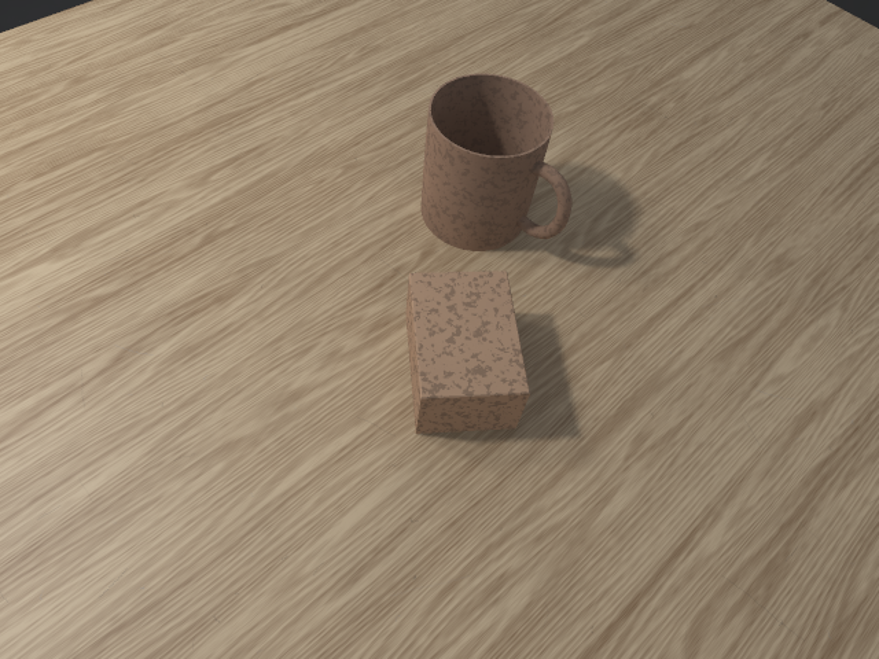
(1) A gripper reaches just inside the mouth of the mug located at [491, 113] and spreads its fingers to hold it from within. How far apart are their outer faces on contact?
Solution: ~9 centimeters
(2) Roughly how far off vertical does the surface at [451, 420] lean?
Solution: ~0°
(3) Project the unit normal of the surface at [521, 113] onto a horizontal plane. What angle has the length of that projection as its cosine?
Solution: ~0°
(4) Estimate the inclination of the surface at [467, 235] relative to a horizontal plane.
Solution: ~89°
